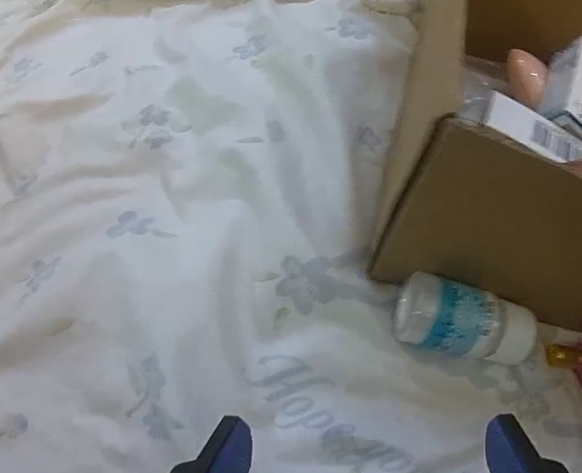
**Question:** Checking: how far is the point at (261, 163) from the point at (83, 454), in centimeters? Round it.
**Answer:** 15 centimeters

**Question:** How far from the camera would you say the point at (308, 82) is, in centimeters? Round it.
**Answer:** 21 centimeters

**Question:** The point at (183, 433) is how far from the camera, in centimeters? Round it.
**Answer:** 14 centimeters

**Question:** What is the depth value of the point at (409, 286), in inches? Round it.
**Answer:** 6 inches

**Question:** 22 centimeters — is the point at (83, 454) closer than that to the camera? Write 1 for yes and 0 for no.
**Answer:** 1

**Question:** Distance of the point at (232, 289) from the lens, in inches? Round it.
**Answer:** 7 inches

